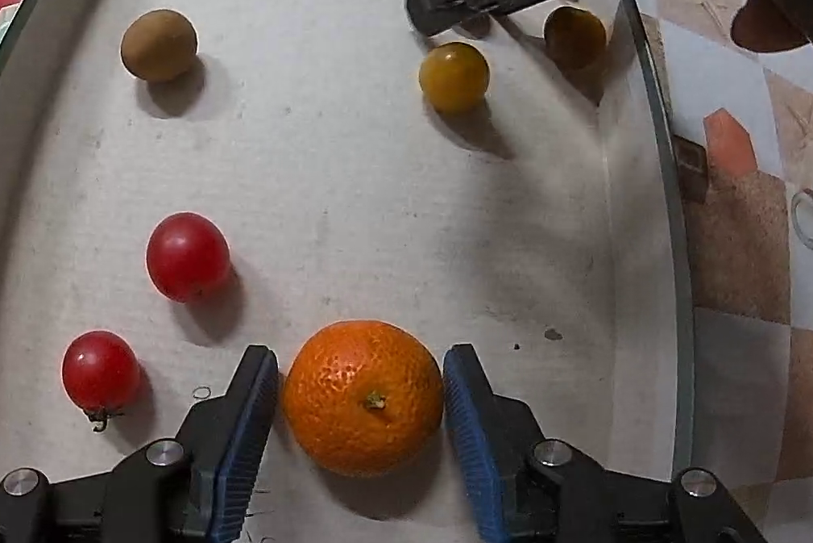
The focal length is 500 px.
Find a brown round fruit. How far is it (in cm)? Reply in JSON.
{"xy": [160, 44], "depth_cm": 13.9}
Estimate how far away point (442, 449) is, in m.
0.123
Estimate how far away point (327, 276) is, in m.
0.137
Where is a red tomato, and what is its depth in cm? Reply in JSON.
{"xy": [187, 256], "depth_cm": 11.7}
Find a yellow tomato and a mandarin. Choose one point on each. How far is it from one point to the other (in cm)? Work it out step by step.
Yellow tomato: pixel (451, 73), depth: about 14.0 cm
Mandarin: pixel (362, 398), depth: about 9.7 cm
Offset in the image plane: about 8.4 cm
Depth offset = 14.0 - 9.7 = 4.3 cm
Distance = sqrt(offset in the image plane^2 + depth offset^2) = sqrt(8.4^2 + 4.3^2) = 9.4 cm
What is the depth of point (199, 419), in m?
0.087
